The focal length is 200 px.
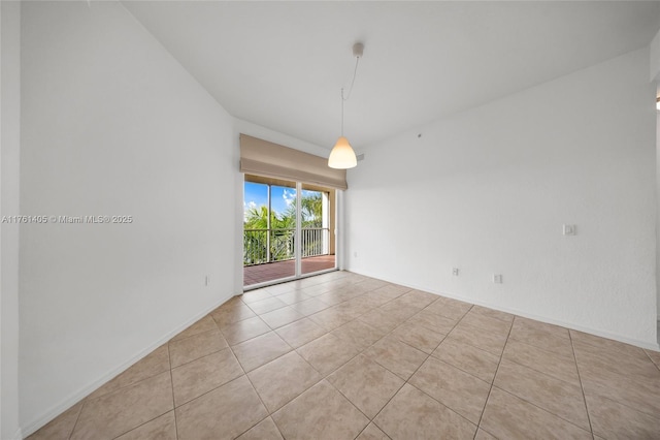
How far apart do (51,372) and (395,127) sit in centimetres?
448

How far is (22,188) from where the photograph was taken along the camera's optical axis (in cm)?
110

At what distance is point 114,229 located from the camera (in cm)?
154

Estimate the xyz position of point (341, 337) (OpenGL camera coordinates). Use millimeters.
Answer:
(122, -1207, -2041)

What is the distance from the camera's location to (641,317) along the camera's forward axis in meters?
1.86

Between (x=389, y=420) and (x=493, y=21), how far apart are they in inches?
120

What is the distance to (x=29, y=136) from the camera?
1.13 meters

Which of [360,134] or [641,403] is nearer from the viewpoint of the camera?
[641,403]

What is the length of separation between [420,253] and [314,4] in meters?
3.36

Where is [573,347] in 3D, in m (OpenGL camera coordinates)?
(2.30, -1.20, -1.87)

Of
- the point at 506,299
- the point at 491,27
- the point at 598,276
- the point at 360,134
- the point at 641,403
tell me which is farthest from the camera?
the point at 360,134

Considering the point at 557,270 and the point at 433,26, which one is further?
the point at 557,270

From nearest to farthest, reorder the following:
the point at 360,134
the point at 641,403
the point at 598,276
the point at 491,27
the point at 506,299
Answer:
the point at 641,403, the point at 491,27, the point at 598,276, the point at 506,299, the point at 360,134

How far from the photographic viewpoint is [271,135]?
353cm

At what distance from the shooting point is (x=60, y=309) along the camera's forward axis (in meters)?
1.24

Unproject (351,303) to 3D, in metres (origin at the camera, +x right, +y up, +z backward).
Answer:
(0.31, -1.20, -2.87)

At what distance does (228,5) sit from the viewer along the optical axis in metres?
1.53

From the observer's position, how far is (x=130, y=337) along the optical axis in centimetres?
163

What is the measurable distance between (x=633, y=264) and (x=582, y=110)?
1647 millimetres

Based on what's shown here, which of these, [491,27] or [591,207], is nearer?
[491,27]

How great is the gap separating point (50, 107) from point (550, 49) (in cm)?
399

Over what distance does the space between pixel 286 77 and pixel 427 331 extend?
3.26 meters

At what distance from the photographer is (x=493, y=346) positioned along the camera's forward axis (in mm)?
1893
